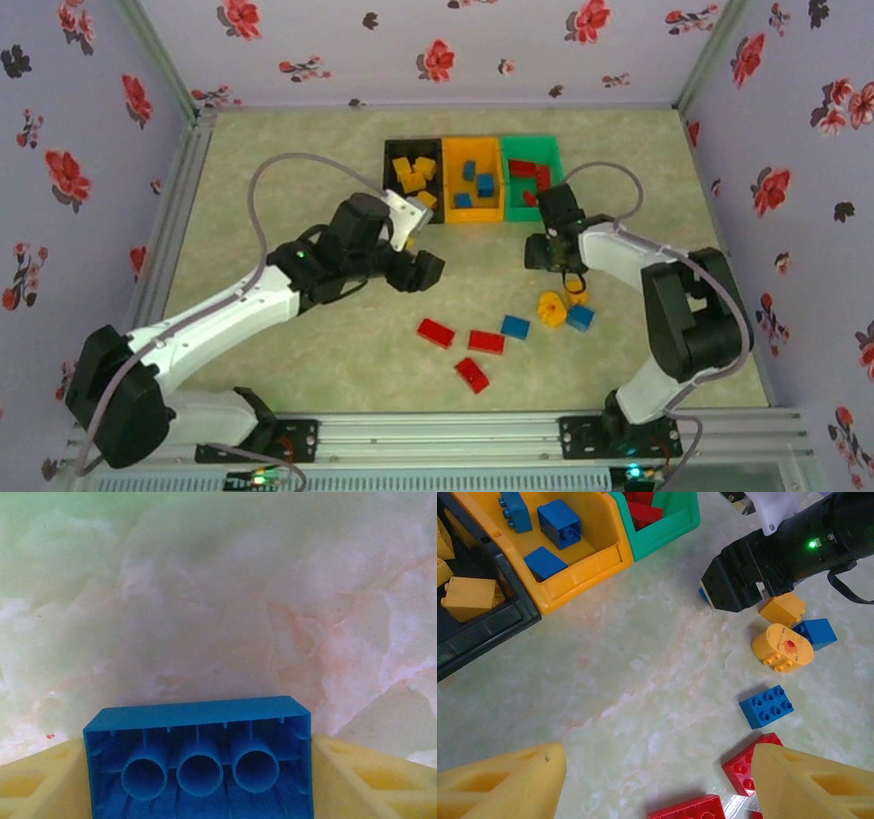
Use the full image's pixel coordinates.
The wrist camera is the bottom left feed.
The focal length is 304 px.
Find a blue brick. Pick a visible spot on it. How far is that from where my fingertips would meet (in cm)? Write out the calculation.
Where the fingertips would meet: pixel (200, 751), depth ≈ 9.3 cm
Blue brick: pixel (198, 761), depth ≈ 9.0 cm
Ahead = object depth - fingertip depth = 9.0 - 9.3 = -0.3 cm
Right of the fingertips ≈ 0.0 cm
Down from the fingertips ≈ 0.2 cm
Total distance = sqrt(ahead^2 + right^2 + down^2) = sqrt((-0.3)^2 + 0.0^2 + 0.2^2) = 0.4 cm
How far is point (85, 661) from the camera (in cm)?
10.8
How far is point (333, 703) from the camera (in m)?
0.107
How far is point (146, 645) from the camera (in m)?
0.107
